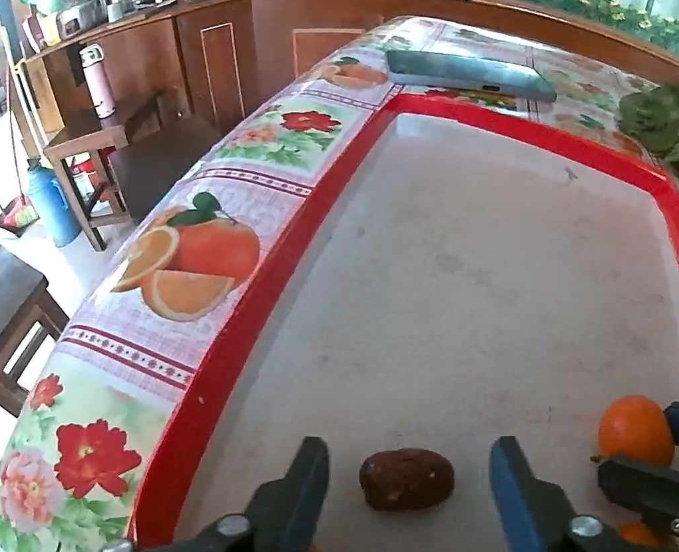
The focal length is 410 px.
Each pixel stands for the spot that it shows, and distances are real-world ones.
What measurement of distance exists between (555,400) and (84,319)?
21.5cm

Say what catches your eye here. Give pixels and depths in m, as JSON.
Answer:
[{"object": "table", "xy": [100, 402], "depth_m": 0.142}, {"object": "brown fruit", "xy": [406, 479], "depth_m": 0.108}]

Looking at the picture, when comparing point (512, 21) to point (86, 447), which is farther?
point (512, 21)

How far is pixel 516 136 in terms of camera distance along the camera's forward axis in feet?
0.800

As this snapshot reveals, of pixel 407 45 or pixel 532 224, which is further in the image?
pixel 407 45

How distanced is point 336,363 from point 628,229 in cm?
19.7

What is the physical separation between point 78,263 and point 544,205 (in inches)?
61.94

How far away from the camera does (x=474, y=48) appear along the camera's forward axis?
0.425 metres

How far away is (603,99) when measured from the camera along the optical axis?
14.08 inches

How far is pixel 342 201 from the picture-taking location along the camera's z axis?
0.211 metres

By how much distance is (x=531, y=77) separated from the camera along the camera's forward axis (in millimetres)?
352

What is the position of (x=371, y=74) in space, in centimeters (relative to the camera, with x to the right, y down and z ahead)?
(2.2, -18.8, 34.7)

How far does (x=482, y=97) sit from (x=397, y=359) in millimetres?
280

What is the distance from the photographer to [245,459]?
130 mm

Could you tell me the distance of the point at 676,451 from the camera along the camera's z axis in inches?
4.51

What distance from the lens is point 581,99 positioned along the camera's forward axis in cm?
35.0

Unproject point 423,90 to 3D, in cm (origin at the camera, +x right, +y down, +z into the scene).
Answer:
(6.7, -16.6, 33.2)

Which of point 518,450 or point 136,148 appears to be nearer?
point 518,450
